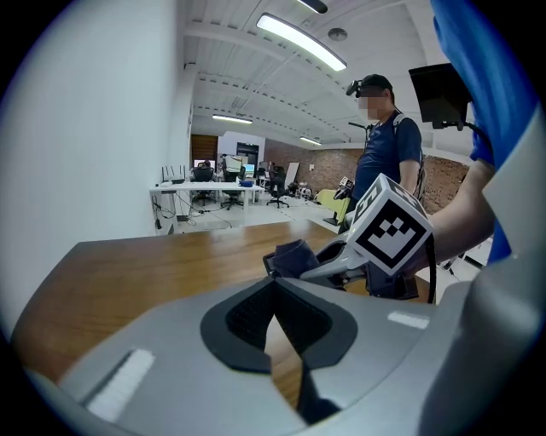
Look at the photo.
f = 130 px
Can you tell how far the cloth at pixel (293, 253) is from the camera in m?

0.204 m.

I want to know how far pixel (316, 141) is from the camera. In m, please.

4.441 m.

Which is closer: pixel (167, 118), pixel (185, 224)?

Pixel (167, 118).

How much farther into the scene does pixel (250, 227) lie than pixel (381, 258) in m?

0.395 m.

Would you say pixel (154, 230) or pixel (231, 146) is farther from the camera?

Pixel (231, 146).

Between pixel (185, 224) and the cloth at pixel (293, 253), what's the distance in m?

2.271 m.

